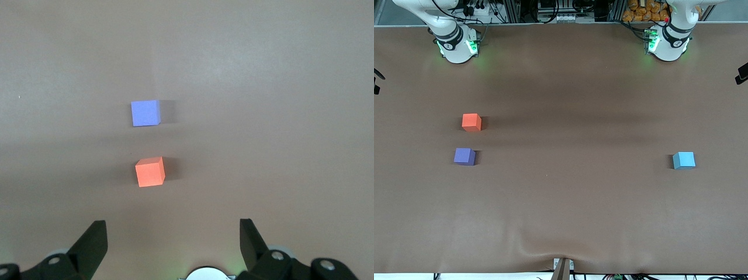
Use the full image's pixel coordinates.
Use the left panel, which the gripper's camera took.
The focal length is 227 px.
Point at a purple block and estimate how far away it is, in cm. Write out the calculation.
Location: (145, 112)
Edges: (131, 114), (159, 112)
Apparent span = √((159 - 131)² + (114 - 112)²) = 28 px
Real span ≈ 7.0 cm
Distance = focal length × real span / apparent span = 227 × 7.0 / 28 = 56.8 cm
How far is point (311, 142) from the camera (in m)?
0.61
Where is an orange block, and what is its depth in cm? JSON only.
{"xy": [149, 172], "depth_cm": 57.9}
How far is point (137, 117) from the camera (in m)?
0.55
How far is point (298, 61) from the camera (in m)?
0.57
